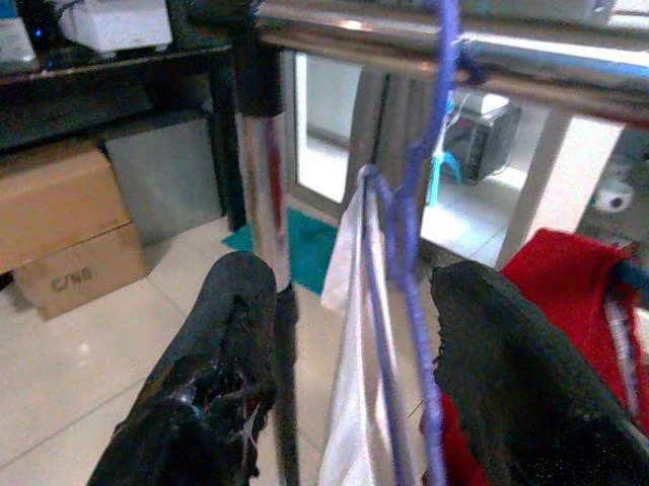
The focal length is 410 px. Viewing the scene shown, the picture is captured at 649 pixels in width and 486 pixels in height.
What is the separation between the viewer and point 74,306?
1247 millimetres

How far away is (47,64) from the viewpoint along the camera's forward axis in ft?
3.314

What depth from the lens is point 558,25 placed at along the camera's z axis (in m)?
0.121

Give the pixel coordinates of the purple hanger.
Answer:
[410,254]

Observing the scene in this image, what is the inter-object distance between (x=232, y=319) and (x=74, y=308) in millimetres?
1413

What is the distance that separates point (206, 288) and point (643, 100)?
4.88 inches

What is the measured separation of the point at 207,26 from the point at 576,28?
16.1cm

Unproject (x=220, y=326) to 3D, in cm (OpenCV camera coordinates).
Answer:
(-1.7, 1.5, 6.8)

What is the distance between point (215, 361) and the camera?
0.063 m

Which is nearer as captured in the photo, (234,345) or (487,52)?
(234,345)

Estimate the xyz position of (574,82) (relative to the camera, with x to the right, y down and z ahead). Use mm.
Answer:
(73, -45, 119)

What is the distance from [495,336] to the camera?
0.240 feet

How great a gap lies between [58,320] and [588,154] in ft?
4.561

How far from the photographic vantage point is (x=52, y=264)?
1.161 m

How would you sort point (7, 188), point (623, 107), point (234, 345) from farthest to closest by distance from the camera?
point (7, 188), point (623, 107), point (234, 345)

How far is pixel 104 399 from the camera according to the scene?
3.293 ft

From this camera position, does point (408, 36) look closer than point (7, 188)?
Yes

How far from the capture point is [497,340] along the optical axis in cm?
7.2
